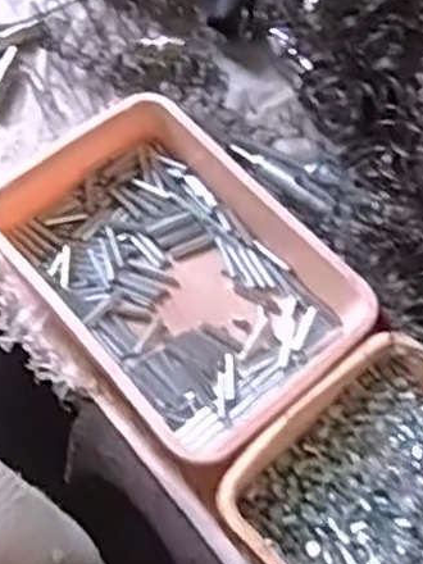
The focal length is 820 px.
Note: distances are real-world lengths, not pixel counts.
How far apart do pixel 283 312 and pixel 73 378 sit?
0.125 m

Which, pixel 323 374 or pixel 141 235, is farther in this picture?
pixel 141 235

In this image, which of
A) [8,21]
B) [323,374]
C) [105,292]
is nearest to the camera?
[323,374]

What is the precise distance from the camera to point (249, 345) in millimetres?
462

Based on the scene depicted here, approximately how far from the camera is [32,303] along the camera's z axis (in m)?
0.469

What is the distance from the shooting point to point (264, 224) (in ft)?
1.620

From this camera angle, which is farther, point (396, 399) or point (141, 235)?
point (141, 235)

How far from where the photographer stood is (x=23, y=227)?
480 millimetres

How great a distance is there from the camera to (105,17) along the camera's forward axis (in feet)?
1.866

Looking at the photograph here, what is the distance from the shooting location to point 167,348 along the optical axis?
1.497 feet

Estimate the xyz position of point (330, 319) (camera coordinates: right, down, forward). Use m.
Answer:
(0.067, 0.021, 0.469)

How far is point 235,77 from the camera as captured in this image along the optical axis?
1.839 feet

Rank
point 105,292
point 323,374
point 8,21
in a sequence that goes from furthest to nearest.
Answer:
1. point 8,21
2. point 105,292
3. point 323,374

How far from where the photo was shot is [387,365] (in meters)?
0.445

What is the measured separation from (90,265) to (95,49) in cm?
17.1

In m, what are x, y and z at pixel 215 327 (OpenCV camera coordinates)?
(0.002, 0.026, 0.468)

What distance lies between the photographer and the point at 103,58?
55.3cm

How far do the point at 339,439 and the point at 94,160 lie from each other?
21.5 centimetres

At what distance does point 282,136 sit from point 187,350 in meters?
0.169

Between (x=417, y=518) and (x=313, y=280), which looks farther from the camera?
(x=313, y=280)

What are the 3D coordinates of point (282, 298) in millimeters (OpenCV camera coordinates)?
(41, 9, 479)

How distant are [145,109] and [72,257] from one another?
102mm

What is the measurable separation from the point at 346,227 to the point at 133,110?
146 mm
